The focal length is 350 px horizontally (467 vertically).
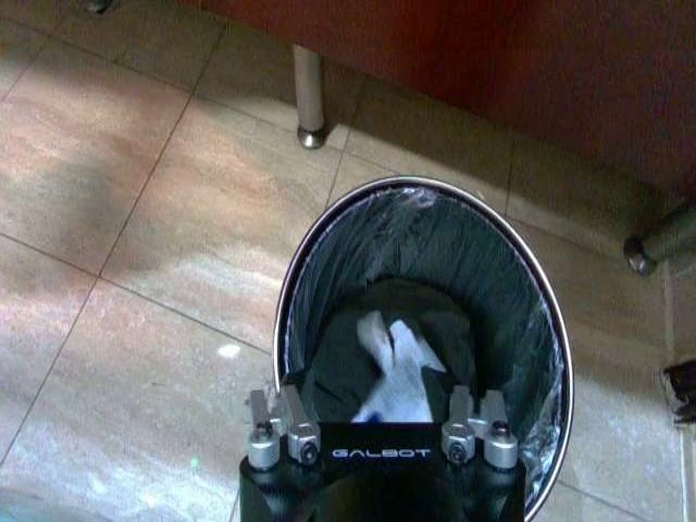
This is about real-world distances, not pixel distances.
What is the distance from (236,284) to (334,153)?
0.792 feet

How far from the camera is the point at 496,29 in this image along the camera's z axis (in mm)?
359

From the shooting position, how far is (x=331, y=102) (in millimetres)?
662

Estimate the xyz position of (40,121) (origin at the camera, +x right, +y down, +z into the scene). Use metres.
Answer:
(-0.551, -0.196, 0.624)

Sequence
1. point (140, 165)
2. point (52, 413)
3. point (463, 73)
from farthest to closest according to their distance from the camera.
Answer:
point (140, 165), point (52, 413), point (463, 73)

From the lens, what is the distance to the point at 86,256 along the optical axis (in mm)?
557

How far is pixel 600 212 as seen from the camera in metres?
0.62

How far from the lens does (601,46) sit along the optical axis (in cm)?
33.7

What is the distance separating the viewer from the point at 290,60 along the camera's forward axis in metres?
0.69

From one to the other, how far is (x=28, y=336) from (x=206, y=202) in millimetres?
292

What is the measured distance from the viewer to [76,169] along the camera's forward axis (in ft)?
1.97

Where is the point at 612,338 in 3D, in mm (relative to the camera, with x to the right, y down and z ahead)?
(417, 84, 559)

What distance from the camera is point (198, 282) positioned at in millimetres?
555

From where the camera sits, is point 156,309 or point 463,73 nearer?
point 463,73

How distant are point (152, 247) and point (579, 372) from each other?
68.8 cm

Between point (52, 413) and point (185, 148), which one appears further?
point (185, 148)

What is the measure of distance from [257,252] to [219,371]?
149 mm

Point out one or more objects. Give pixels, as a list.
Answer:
- trash bin (325, 234)
